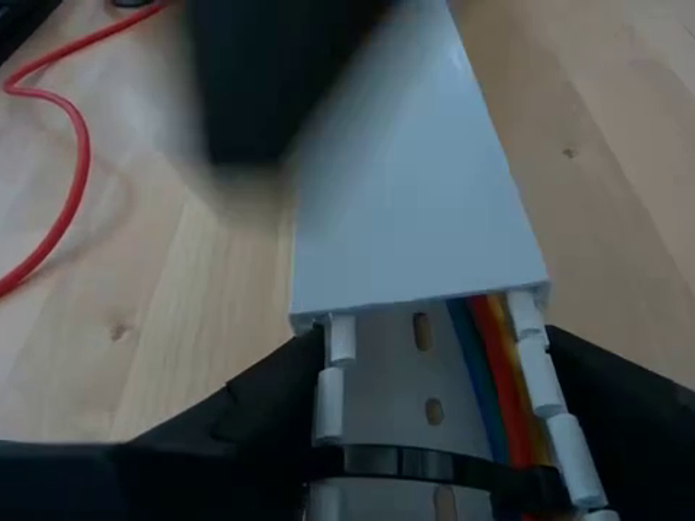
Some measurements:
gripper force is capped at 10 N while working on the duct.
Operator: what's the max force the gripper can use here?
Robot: the gripper force is capped at 10 N.
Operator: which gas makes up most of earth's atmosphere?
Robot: nitrogen
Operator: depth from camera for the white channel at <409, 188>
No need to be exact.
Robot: 5 inches
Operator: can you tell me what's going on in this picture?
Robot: a white cable channel with its cover partly on sits on a wooden table between black gripper fingers, with colored wires inside it and a red cable lying off to the left.
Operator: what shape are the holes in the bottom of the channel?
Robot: elongated ovals, like slots
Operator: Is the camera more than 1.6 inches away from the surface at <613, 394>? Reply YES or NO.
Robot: YES
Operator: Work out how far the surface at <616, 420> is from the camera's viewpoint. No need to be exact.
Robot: 3 inches
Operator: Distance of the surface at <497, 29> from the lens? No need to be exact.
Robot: 10 inches
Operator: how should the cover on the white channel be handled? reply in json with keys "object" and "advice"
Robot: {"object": "channel cover", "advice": "line it up with both side walls and press gently, making sure no wires get pinched"}
